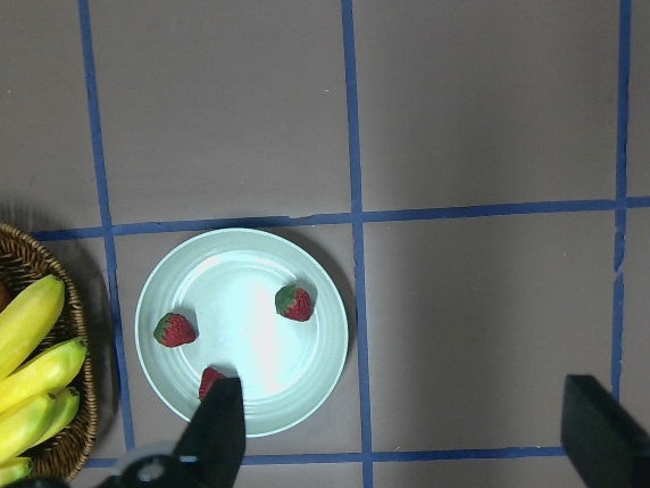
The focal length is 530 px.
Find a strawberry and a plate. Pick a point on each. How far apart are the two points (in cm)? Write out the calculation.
Strawberry: pixel (174, 330), depth: about 49.0 cm
Plate: pixel (222, 278), depth: about 50.2 cm
Gap in the image plane: about 6.3 cm
Depth gap = 50.2 - 49.0 = 1.2 cm
Total distance = sqrt(gap in the image plane^2 + depth gap^2) = sqrt(6.3^2 + 1.2^2) = 6.4 cm
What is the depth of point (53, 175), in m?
0.50
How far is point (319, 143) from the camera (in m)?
0.49
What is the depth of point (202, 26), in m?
0.48
